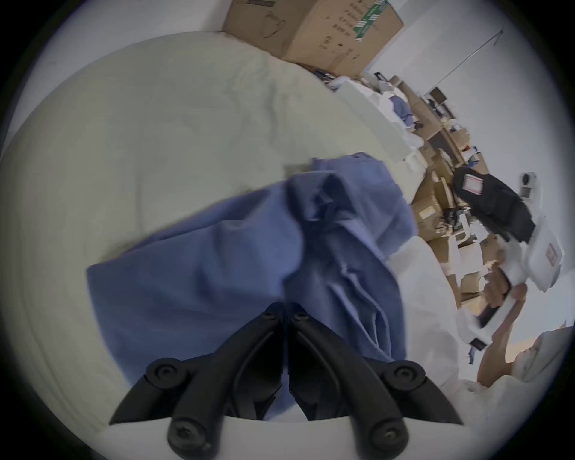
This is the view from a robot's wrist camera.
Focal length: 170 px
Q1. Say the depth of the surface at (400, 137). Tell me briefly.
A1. About 33.8 centimetres from the camera.

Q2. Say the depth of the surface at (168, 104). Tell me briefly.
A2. About 16.1 centimetres from the camera.

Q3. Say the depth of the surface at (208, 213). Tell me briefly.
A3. About 14.0 centimetres from the camera.

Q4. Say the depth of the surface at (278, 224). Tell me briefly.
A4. About 14.4 centimetres from the camera.

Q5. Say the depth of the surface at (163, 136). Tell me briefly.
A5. About 14.6 centimetres from the camera.

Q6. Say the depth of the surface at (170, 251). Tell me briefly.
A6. About 10.7 centimetres from the camera.

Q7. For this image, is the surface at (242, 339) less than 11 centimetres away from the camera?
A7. Yes.

